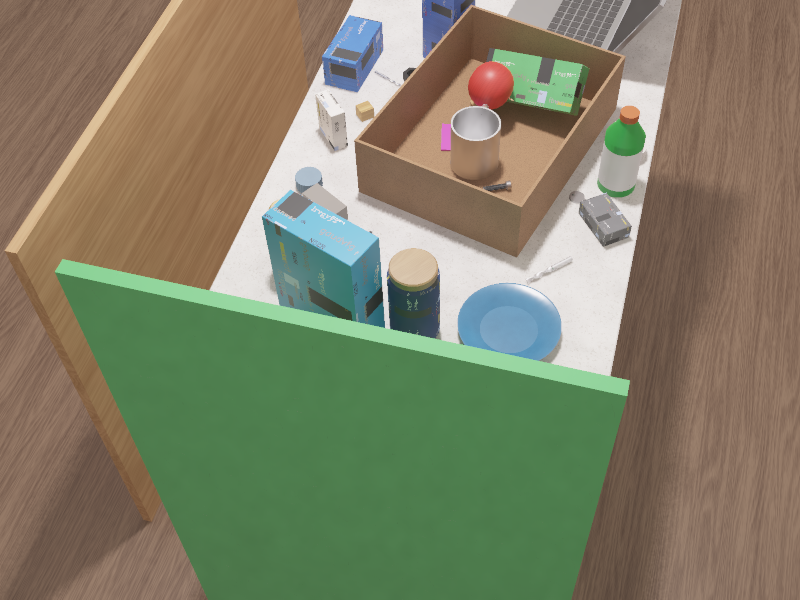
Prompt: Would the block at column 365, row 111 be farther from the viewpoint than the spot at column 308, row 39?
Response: No.

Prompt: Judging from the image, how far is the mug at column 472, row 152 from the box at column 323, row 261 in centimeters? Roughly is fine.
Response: 43 cm.

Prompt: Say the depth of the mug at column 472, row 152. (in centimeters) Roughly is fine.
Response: 171 cm.

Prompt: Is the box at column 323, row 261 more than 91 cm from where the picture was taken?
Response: Yes.

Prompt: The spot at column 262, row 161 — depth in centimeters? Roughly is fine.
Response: 243 cm.

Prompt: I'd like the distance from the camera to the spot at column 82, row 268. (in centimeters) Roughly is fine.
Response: 119 cm.

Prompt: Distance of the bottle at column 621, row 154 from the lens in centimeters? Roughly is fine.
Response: 165 cm.

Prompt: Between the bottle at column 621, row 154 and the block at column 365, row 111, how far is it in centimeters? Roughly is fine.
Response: 47 cm.

